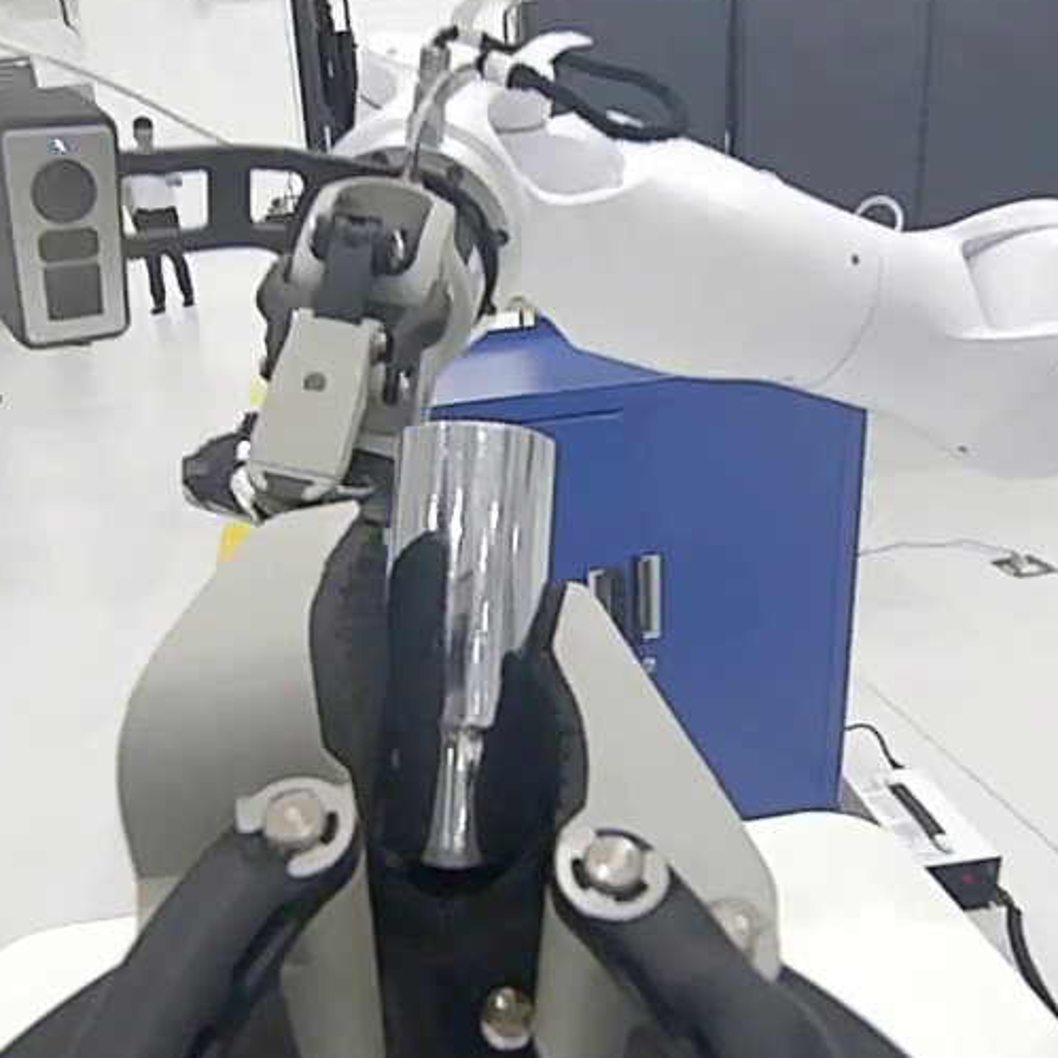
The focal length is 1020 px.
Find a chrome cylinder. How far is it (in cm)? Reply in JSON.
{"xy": [480, 482], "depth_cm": 12.2}
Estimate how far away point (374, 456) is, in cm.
24.8
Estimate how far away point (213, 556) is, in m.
3.06
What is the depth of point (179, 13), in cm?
660.8
